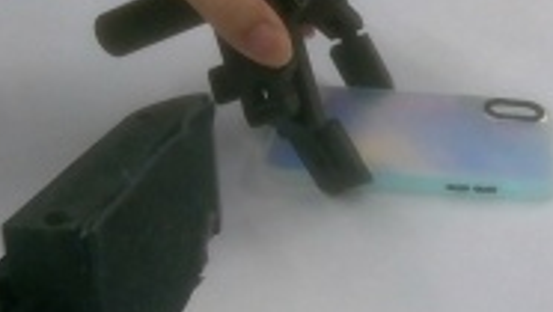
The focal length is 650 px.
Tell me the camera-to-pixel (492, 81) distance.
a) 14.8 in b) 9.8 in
a
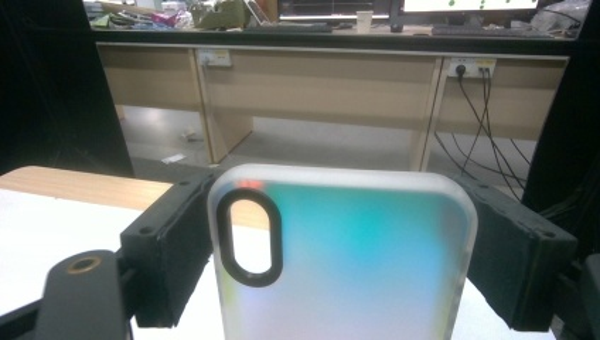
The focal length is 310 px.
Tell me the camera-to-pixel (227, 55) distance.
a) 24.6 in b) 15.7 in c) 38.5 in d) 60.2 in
d
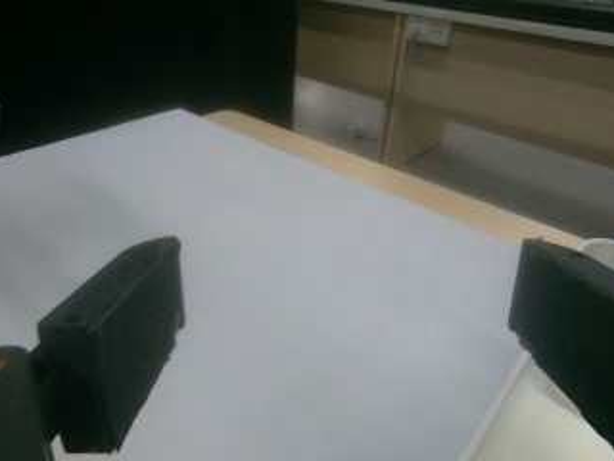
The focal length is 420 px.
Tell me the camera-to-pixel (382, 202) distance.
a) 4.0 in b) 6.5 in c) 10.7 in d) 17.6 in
d
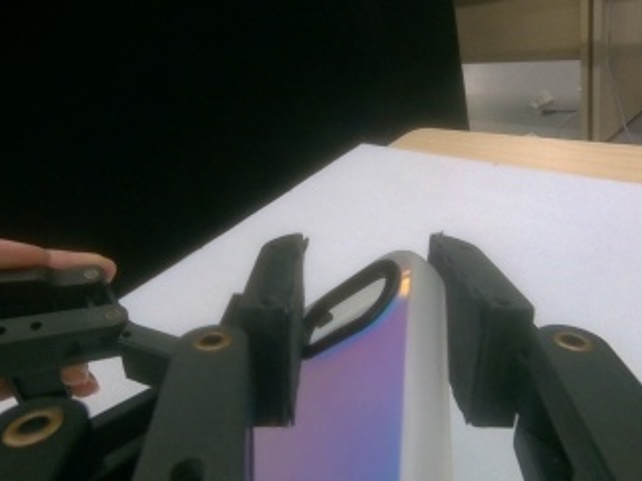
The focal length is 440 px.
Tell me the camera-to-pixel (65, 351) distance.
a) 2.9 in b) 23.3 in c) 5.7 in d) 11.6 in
c
